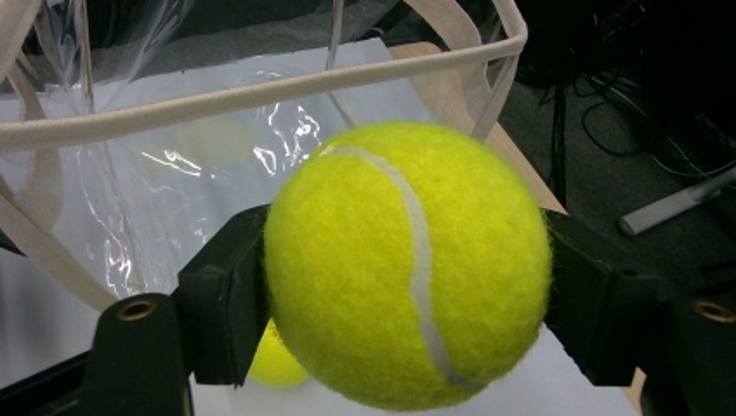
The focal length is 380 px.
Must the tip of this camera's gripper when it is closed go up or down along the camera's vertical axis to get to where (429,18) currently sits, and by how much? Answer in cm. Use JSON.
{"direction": "up", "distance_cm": 15.0}

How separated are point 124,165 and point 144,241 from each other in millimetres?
82

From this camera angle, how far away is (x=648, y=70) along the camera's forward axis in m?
1.561

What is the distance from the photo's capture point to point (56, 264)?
161mm

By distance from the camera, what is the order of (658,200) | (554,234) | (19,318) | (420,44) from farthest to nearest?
(658,200) → (420,44) → (19,318) → (554,234)

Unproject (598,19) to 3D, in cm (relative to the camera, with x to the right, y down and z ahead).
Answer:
(87.8, -71.6, 142.5)

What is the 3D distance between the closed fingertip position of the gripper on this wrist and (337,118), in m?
0.323

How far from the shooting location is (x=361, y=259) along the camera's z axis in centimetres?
6.7

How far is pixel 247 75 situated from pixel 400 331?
41.4 cm

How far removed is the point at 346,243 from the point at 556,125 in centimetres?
157.6

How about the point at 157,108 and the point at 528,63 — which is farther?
the point at 528,63

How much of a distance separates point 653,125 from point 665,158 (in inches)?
5.54

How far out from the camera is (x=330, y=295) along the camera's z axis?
6.7 cm

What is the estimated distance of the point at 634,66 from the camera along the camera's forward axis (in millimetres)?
1673

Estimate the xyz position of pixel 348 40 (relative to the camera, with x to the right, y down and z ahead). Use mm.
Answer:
(-24, -208, 470)

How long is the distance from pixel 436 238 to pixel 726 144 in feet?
6.540

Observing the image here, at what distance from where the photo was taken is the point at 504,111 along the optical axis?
56.40 inches

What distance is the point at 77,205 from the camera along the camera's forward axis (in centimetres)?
31.7

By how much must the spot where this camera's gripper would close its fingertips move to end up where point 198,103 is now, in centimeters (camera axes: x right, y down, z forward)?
(-6.6, -4.2, 1.5)

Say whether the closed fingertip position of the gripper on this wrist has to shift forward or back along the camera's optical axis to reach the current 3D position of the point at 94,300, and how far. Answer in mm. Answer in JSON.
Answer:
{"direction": "forward", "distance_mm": 78}

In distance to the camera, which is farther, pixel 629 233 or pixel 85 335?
pixel 629 233

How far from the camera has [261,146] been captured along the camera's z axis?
1.246 ft

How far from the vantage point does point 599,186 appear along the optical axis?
1.327m

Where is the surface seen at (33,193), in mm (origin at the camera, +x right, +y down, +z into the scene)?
(-123, -5, 138)

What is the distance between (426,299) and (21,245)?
165 mm

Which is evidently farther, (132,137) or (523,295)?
(132,137)

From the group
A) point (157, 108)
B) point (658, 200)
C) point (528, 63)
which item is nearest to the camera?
point (157, 108)
